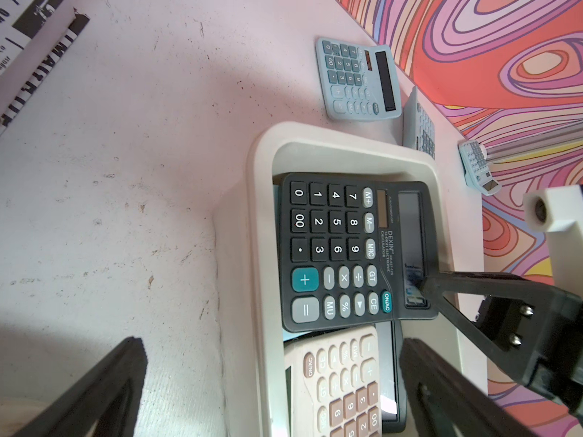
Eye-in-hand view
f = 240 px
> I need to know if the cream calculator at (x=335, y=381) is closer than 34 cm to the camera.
yep
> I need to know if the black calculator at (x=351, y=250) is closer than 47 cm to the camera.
yep
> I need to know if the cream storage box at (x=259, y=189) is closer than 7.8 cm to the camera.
nope
